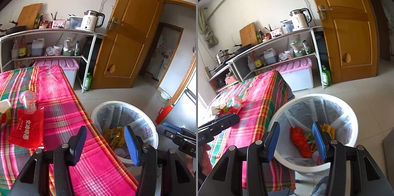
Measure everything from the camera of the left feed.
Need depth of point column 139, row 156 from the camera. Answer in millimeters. 60
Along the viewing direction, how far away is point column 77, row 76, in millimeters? 1375
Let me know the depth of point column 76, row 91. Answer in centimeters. 115.7
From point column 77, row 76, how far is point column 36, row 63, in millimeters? 663
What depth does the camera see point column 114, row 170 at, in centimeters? 12.3
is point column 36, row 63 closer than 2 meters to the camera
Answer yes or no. yes
